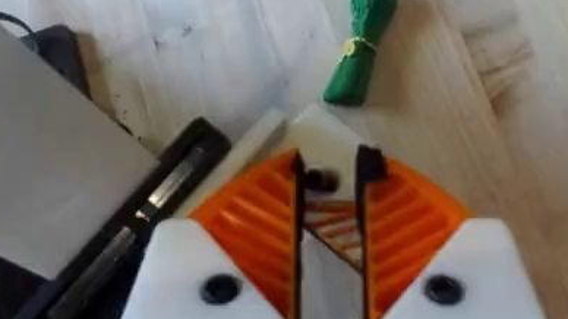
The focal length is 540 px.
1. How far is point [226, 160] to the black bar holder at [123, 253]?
5.1 cm.
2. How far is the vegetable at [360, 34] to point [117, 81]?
19.9 cm.
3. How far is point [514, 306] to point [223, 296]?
6.4 cm.
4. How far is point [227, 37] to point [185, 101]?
6.3 cm.
